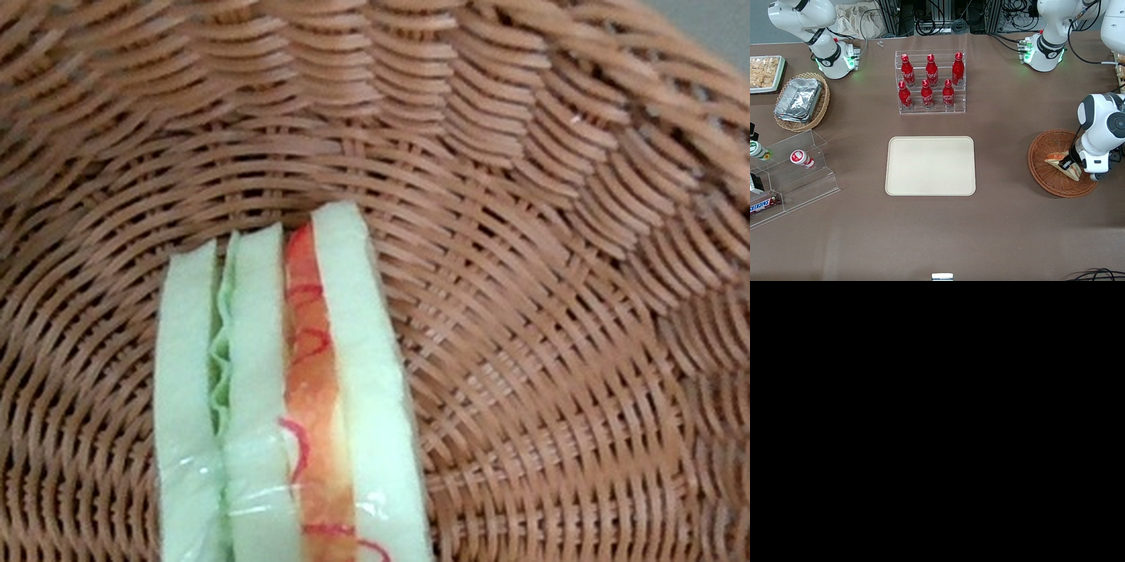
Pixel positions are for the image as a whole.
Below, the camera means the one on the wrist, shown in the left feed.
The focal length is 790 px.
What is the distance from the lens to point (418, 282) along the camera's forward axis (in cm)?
20.6

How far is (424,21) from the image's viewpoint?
0.571ft

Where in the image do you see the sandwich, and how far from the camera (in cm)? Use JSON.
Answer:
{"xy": [301, 461], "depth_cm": 14.4}

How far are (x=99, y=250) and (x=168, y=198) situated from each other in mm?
23

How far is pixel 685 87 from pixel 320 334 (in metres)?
0.09

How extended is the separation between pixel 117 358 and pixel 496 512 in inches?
4.30

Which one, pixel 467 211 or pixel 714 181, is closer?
pixel 714 181

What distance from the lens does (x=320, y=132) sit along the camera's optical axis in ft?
0.67

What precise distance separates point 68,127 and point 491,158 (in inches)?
4.05

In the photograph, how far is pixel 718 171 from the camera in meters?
0.16

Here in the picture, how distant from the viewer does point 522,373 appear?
204 mm

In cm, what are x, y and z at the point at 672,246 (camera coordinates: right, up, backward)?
(7.1, 0.8, -18.6)

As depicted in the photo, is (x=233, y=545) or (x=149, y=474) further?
(x=149, y=474)

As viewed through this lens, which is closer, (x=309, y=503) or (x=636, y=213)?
(x=309, y=503)

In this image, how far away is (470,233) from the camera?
204 mm

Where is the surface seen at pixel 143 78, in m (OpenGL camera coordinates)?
(-0.053, 0.047, -0.194)

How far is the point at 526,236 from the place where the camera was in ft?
0.67

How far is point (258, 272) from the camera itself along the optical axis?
173 mm
